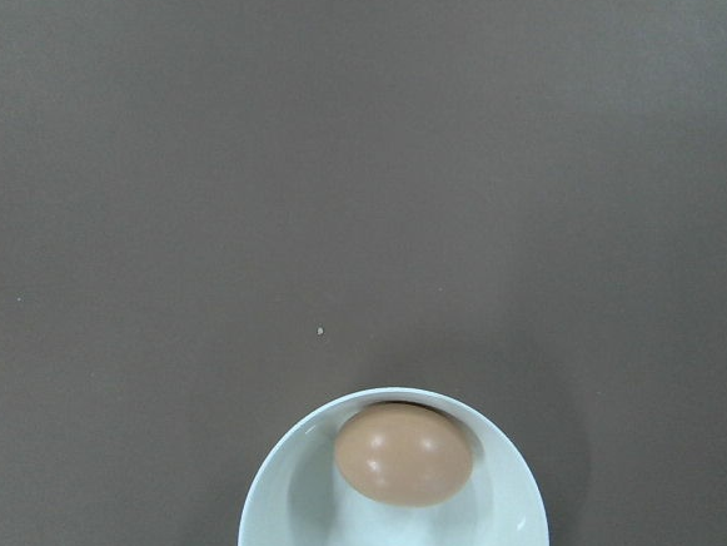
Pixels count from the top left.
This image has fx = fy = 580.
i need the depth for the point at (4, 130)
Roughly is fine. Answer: 11 inches
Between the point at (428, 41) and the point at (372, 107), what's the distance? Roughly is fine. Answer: 2 inches
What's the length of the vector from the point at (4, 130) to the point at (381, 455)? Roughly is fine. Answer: 9 inches
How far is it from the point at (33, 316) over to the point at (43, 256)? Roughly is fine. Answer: 1 inch
